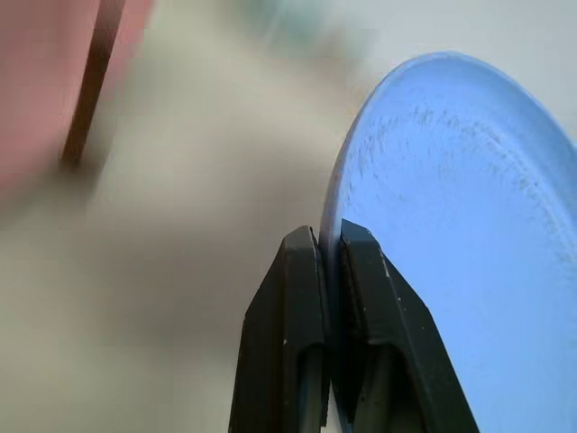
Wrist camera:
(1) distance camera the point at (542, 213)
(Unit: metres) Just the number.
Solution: 0.196
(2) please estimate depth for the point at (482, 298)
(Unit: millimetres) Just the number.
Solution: 149
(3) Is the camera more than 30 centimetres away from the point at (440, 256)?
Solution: no
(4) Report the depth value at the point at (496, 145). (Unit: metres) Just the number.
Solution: 0.180
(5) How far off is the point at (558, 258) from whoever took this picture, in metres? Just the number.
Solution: 0.197
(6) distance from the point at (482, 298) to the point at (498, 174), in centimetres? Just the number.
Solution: 6.8
